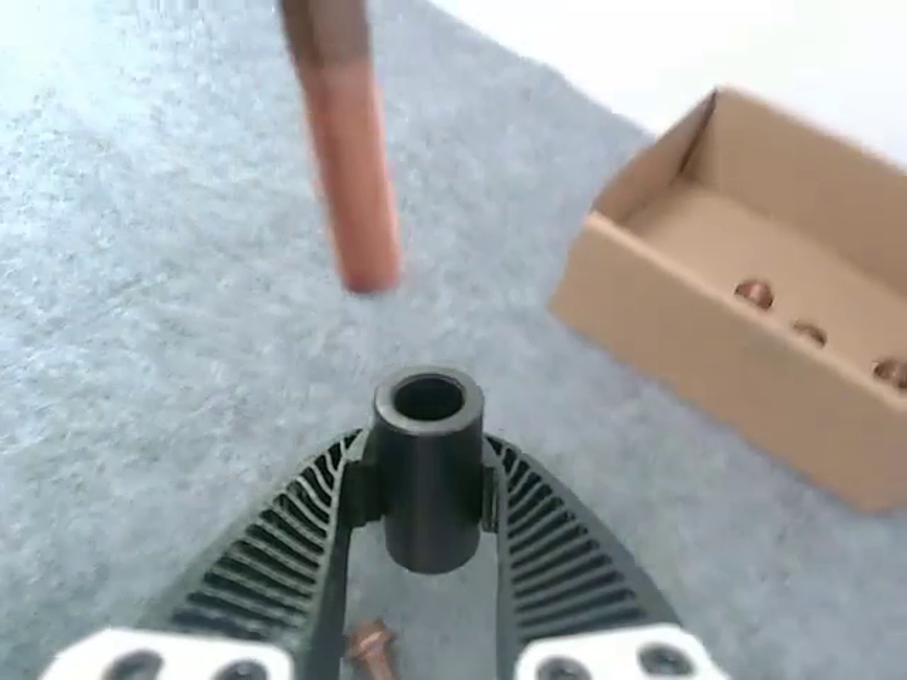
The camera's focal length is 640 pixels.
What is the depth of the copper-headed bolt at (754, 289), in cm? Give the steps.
Real size ≈ 2.0 cm
Edges: (741, 282), (773, 300)
Size in the image = √((773 - 741)² + (300 - 282)²) = 37 px
Distance from the camera = focal length × real size / size in the image = 640 × 2.0 / 37 = 34.6 cm
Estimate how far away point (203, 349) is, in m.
0.301
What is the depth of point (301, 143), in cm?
40.4
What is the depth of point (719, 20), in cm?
43.2
